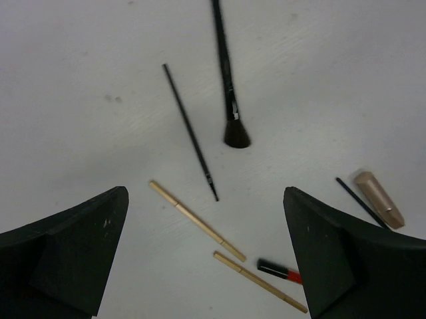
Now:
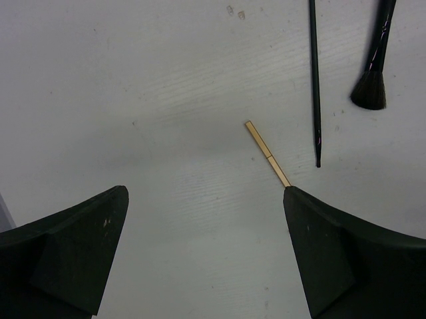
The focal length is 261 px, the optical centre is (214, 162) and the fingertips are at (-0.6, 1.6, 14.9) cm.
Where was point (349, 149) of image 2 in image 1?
[237, 180]
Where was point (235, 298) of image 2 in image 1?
out of view
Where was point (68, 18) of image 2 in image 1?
out of view
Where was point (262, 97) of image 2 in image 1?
[156, 157]
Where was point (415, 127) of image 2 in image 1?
[281, 152]
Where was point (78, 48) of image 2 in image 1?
out of view
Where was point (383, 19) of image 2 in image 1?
[227, 79]
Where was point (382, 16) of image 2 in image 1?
[225, 77]
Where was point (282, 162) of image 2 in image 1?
[189, 203]
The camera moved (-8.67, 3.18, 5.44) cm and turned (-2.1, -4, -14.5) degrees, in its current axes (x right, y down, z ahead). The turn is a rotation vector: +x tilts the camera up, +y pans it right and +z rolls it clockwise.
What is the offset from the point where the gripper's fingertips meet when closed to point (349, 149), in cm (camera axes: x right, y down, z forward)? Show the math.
In image 1: (237, 180)
Lens distortion: small
Without the rotation = (237, 180) rotated by (2.1, 4, 14.5) degrees = (251, 178)
Shift in x = 251 - 349 = -98 px
Pixels from centre = 251 - 214 = 37 px
Depth = (focal length * move right - pixels from centre * move ahead) / shift = (261 * (-8.67) - 37 * 5.44) / (-98) = (-2262.87 - 201.28) / (-98) = -2464.15 / (-98) = 25.1 cm
Right of the camera = (x - centre x) * depth / focal length = (349 - 214) * 25.1 / 261 = 13.0 cm
Down from the camera = (y - centre y) * depth / focal length = (149 - 162) * 25.1 / 261 = -1.3 cm
Offset = (right, down, depth) - fingertips = (13.0, -1.3, 25.1) - (-0.6, 1.6, 14.9) = (13.6, -2.9, 10.2) cm
Would the fingertips close on that exact spot? no
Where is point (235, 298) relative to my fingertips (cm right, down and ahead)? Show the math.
In image 1: out of view, so can't triangulate
Estimated depth: about 30.0 cm
Right of the camera = (x - centre x) * depth / focal length = (235 - 214) * 30.0 / 261 = 2.4 cm
Down from the camera = (y - centre y) * depth / focal length = (298 - 162) * 30.0 / 261 = 15.6 cm
Offset = (right, down, depth) - fingertips = (2.4, 15.6, 30.0) - (-0.6, 1.6, 14.9) = (3.0, 14.0, 15.1) cm
Would the fingertips close on that exact spot? no
